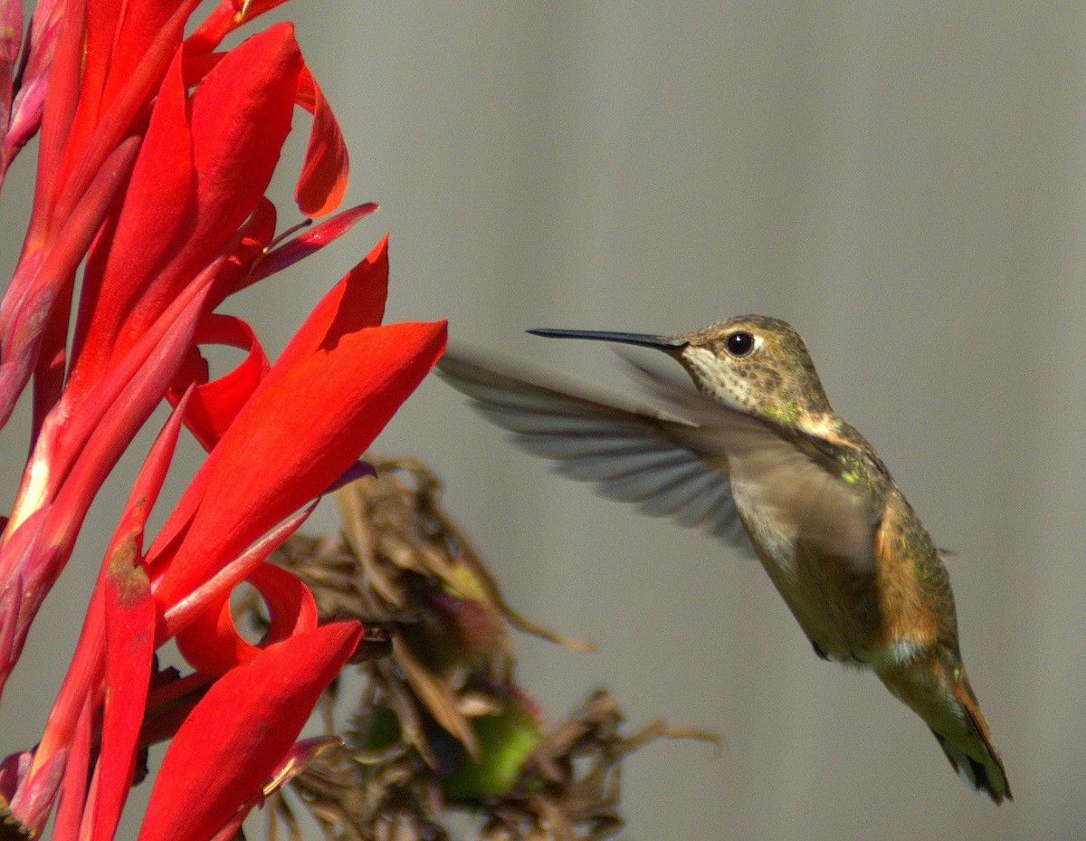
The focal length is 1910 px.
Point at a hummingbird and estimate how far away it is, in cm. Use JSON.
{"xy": [767, 502], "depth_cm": 20.2}
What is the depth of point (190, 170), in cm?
12.4
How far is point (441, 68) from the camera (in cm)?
26.2
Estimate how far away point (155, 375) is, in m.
0.123
